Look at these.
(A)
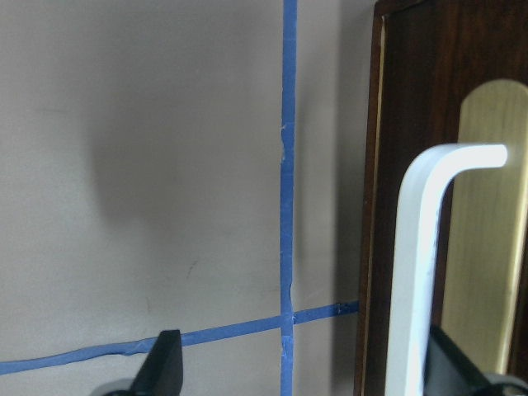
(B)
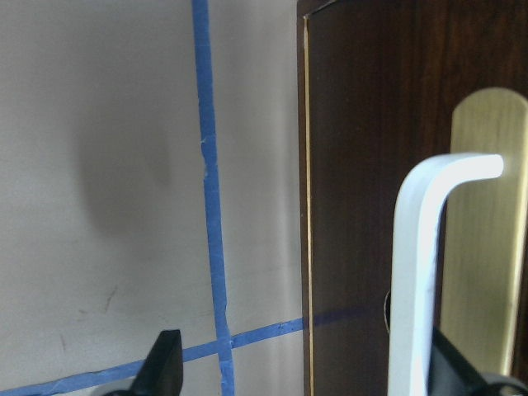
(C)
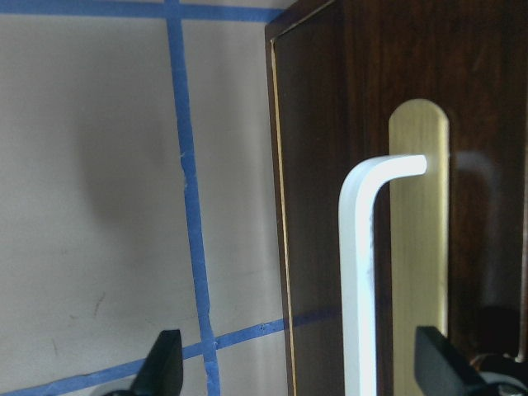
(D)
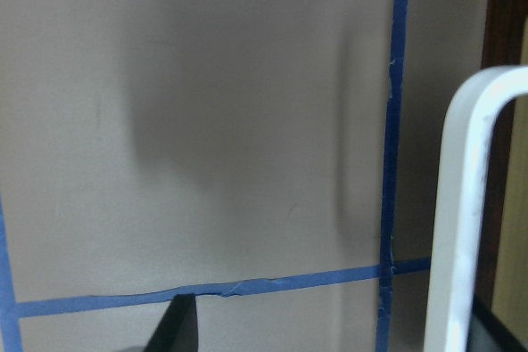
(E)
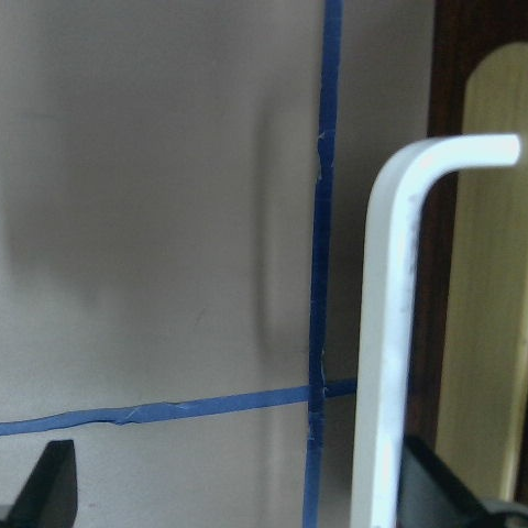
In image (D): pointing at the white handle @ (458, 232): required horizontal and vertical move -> 5.3 centimetres to the right, 2.7 centimetres up.
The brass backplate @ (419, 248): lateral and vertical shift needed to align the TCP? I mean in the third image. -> 4.9 centimetres to the right, 3.8 centimetres up.
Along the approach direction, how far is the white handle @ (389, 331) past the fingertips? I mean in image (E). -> 0.8 centimetres.
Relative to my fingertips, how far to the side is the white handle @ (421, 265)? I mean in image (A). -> 4.7 centimetres to the right.
